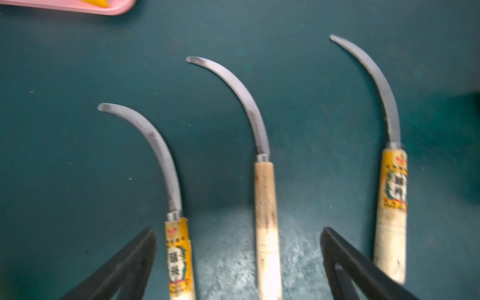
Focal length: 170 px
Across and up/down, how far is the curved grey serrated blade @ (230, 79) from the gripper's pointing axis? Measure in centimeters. Left: 0.9 centimeters, then up: 6.2 centimeters.
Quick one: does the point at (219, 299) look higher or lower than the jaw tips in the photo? Lower.
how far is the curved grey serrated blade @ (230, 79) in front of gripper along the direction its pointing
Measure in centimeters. 17.1 centimeters.
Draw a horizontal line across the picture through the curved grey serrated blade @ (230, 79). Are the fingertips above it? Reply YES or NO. NO.
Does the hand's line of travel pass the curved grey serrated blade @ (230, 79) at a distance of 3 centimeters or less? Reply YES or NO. NO.
